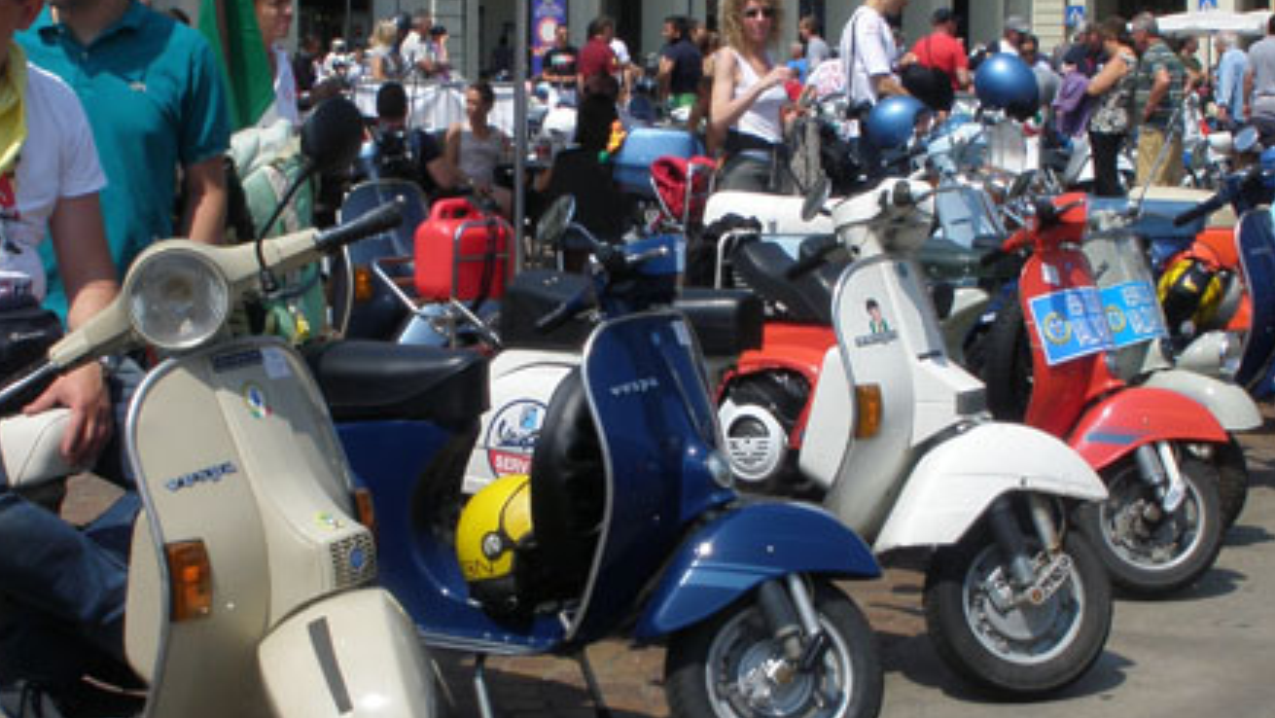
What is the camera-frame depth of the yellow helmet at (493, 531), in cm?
498.4
